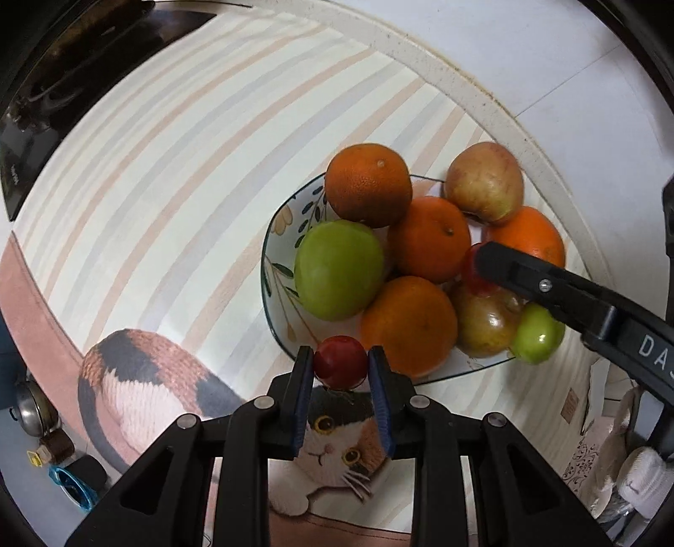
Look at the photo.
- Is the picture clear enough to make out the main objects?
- Yes, fairly clear
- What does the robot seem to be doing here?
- Picking up or placing fruit
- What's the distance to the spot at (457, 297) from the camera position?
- 16.7 cm
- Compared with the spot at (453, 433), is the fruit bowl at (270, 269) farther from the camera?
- yep
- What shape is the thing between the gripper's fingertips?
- Round, like a small ball
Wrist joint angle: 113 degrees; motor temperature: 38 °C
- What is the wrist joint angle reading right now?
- 113 degrees
